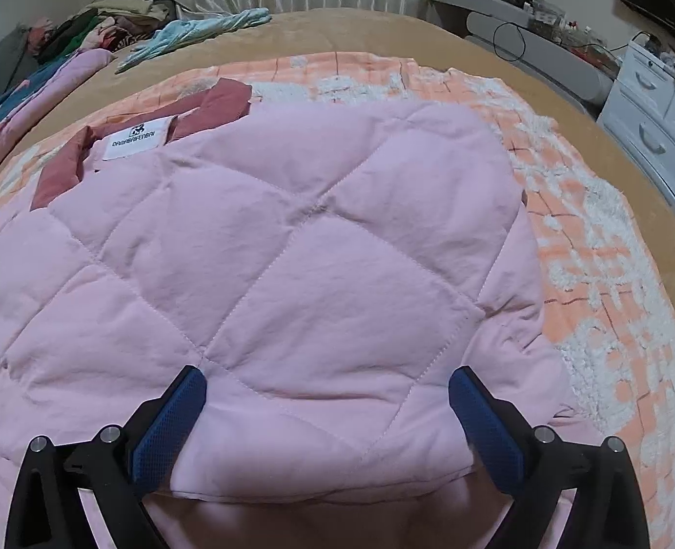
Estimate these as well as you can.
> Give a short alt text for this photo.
Gripper over quilted pink garment
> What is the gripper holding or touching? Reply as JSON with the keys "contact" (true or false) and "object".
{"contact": true, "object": "quilted pink fabric"}
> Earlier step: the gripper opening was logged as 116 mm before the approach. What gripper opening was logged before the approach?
116 mm
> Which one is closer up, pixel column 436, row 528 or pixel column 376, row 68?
The nearer one is pixel column 436, row 528.
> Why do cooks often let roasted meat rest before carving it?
Resting helps the meat hold on to more of its juices when it is cut.
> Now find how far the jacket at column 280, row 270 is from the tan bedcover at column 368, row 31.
About 78.9 centimetres apart.
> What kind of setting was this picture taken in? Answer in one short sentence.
It looks like a bedroom, with things laid out on a bed.
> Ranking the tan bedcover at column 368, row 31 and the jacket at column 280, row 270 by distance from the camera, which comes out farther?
Probably the tan bedcover.
